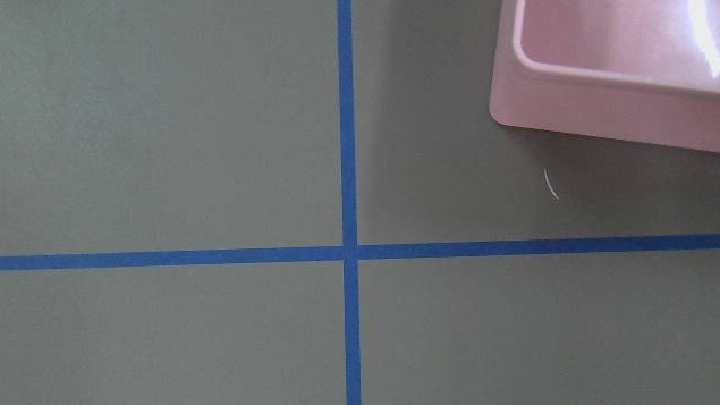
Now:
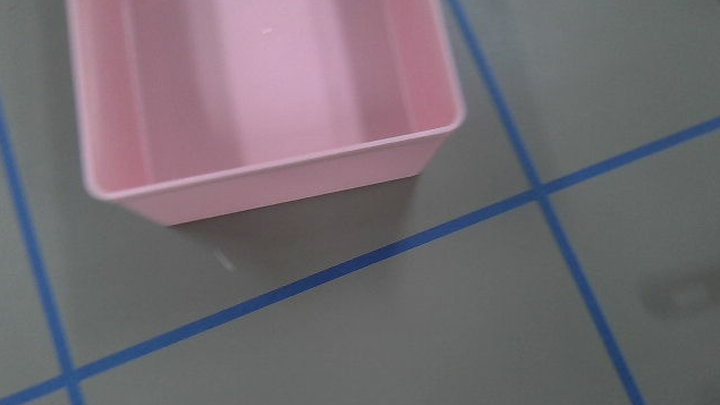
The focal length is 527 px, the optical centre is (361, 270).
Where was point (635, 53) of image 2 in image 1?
out of view
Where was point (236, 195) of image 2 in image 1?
[630, 117]
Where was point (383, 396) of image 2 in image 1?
[677, 398]
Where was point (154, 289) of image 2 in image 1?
[466, 191]
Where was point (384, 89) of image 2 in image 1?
out of view
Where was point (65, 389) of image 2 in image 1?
[342, 263]
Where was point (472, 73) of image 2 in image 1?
out of view
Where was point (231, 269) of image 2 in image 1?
[556, 198]
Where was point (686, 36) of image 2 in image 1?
out of view
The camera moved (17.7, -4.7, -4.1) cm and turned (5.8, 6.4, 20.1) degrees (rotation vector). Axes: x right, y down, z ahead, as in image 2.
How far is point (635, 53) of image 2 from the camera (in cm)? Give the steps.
In image 1: out of view, so can't triangulate
Depth by eye: about 46.9 cm
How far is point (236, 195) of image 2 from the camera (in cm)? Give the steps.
In image 1: (630, 117)
Lens distortion: small
With the camera's turn undone = (630, 117) rotated by (-5.8, -6.4, -20.1) degrees = (500, 111)
Disparity in x = 500 - 236 = 264 px
Pixels from centre = 500 - 361 = 139 px
Depth = (focal length * move right - pixels from centre * move ahead) / disparity = (527 * 17.7 - 139 * (-4.1)) / 264 = (9327.9 - (-569.9)) / 264 = 9897.8 / 264 = 37.5 cm
